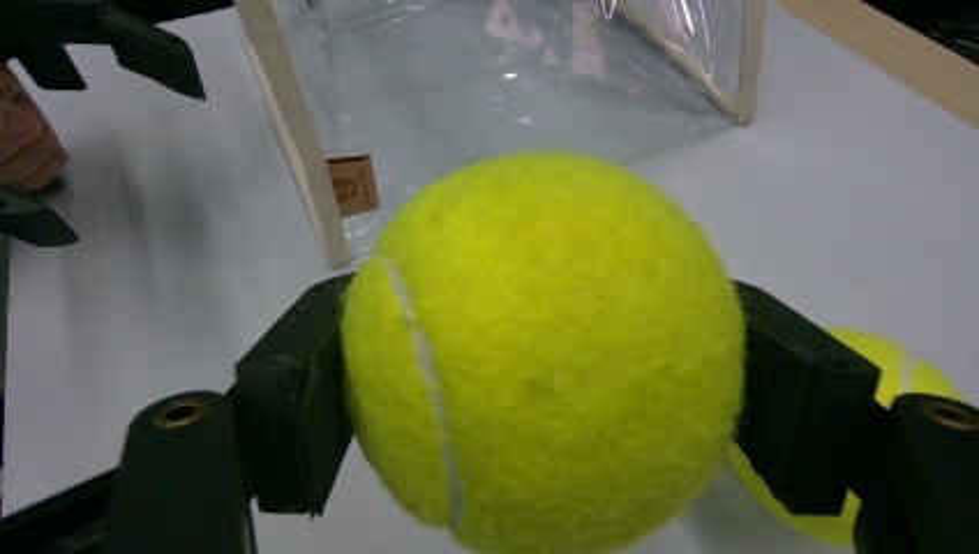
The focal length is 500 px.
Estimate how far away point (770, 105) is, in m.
0.302
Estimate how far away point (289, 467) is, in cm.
6.8
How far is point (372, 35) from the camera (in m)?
0.348
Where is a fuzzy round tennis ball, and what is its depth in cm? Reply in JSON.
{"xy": [546, 324], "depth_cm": 6.1}
